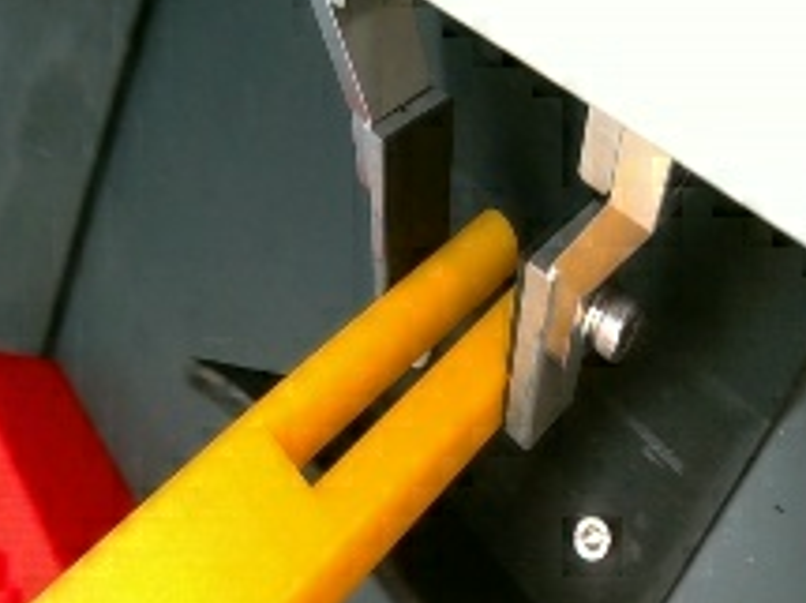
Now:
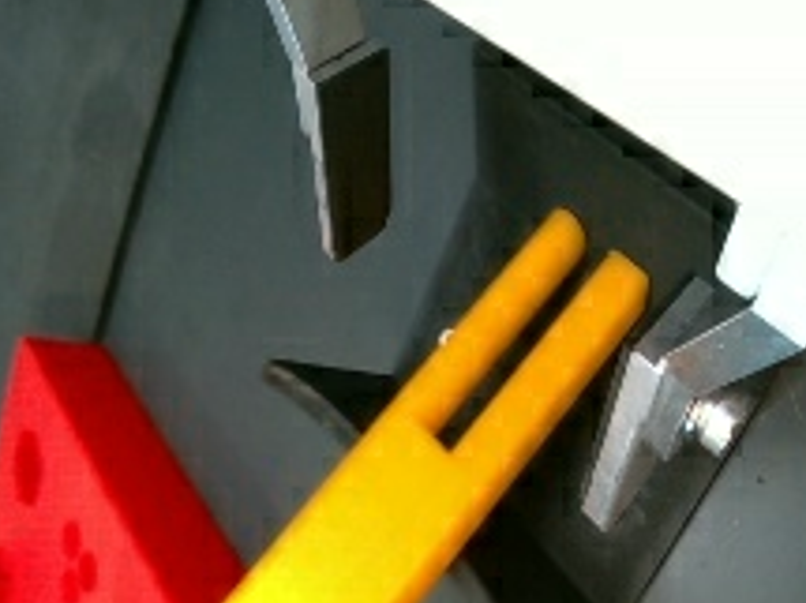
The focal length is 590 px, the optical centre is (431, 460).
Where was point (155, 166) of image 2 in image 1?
[111, 166]
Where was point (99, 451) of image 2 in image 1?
[34, 472]
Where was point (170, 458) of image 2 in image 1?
[118, 482]
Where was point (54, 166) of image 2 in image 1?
out of view
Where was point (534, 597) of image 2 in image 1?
out of view
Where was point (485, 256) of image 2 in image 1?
hidden
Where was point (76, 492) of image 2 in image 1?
[7, 517]
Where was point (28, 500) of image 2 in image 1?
out of view
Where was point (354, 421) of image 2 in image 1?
hidden
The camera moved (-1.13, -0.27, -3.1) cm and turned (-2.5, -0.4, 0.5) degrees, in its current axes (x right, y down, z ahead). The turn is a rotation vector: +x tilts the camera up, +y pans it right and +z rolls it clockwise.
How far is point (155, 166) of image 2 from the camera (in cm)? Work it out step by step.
Same point in image 1: (111, 166)
Lens distortion: small, but non-square pixels can throw off triangulation
Depth ≈ 34.9 cm
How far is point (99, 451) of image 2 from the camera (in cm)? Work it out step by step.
Same point in image 1: (34, 472)
Lens distortion: small
Without the rotation = (34, 472) rotated by (2.5, 0.4, -0.5) degrees = (40, 450)
Parallax in x = 40 - 99 = -59 px
Pixels from centre = 40 - 431 = -391 px
Depth = (focal length * move right - pixels from centre * move ahead) / parallax = (590 * (-1.13) - (-391) * (-3.1)) / (-59) = (-666.7 - 1212.1) / (-59) = -1878.8 / (-59) = 31.8 cm
